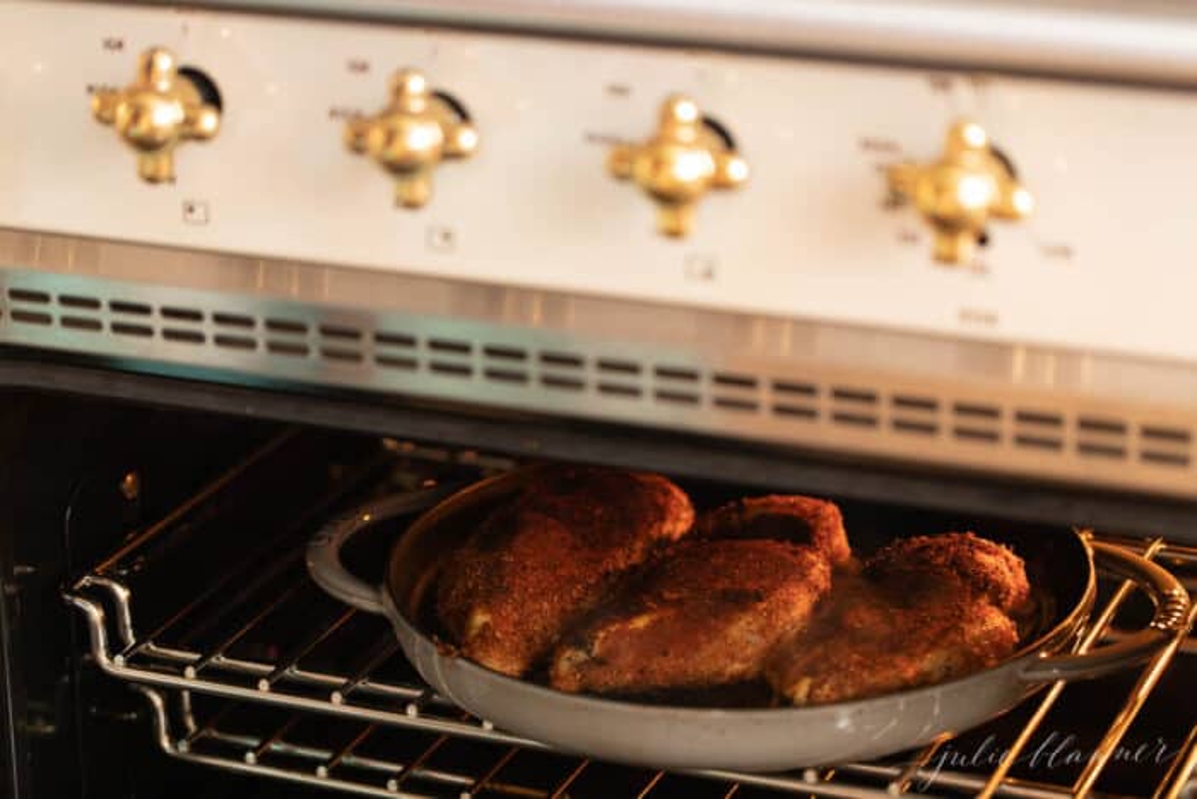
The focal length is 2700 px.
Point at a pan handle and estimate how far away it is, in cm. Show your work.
Pixel: (1134, 642)
Opposite edges: (1030, 681), (1170, 574)
Size in the image = √((1170 − 1030)² + (681 − 574)²) = 176 px
True size ≈ 7.9 cm
Distance from the camera = focal length × true size / size in the image = 2700 × 7.9 / 176 = 121.2 cm
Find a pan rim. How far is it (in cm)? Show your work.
Pixel: (684, 710)
Opposite edges: (382, 597), (1064, 644)
Size in the image = √((1064 − 382)² + (644 − 597)²) = 684 px
True size ≈ 30.5 cm
Distance from the camera = focal length × true size / size in the image = 2700 × 30.5 / 684 = 120.4 cm
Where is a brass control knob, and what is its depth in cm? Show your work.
Pixel: (961, 190)
Opposite edges: (936, 259), (989, 139)
Size in the image = √((989 − 936)² + (259 − 139)²) = 131 px
True size ≈ 4.8 cm
Distance from the camera = focal length × true size / size in the image = 2700 × 4.8 / 131 = 98.9 cm
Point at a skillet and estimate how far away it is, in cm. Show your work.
Pixel: (737, 727)
Opposite edges: (313, 577), (1161, 645)
Size in the image = √((1161 − 313)² + (645 − 577)²) = 851 px
True size ≈ 37.0 cm
Distance from the camera = focal length × true size / size in the image = 2700 × 37.0 / 851 = 117.4 cm
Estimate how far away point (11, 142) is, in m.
1.136
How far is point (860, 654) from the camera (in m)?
1.189
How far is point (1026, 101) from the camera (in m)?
1.004
